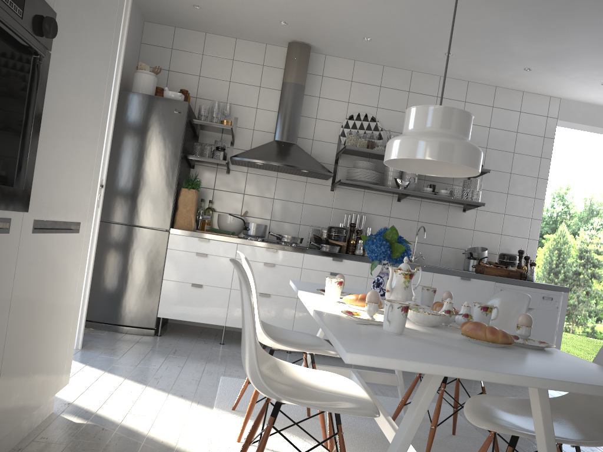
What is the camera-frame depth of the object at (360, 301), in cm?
205.0
